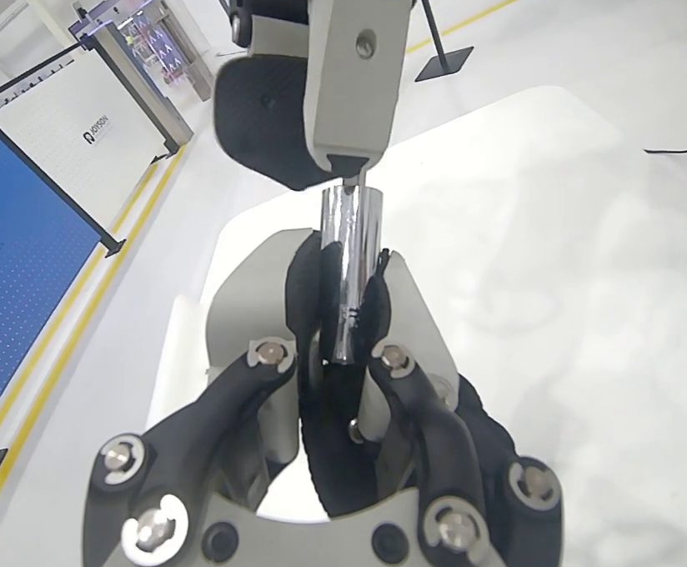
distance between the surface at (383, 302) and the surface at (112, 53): 417 centimetres.
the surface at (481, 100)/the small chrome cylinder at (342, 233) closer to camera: The small chrome cylinder at (342, 233).
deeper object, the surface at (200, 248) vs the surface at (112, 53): The surface at (112, 53).
